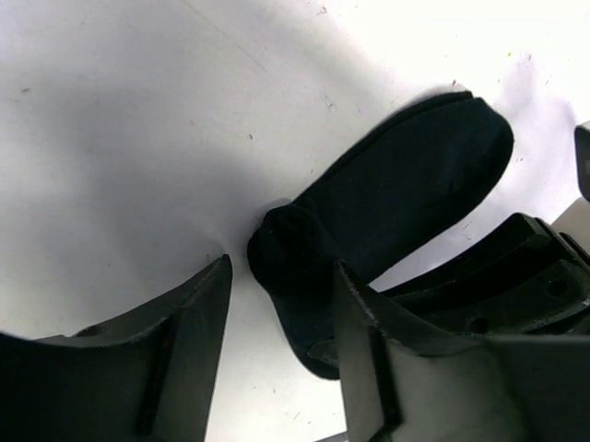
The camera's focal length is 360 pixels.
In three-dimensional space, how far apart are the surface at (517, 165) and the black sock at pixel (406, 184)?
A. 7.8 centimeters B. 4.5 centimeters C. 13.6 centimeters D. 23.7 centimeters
C

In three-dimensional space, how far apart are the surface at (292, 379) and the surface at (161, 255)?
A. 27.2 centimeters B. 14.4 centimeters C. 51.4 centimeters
B

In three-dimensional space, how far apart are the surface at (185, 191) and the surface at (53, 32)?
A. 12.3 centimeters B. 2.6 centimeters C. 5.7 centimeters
C

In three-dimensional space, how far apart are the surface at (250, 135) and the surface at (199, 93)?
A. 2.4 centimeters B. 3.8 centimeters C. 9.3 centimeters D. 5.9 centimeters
A

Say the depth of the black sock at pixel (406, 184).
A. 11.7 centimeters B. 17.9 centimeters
B

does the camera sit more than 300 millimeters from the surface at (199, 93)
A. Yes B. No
B

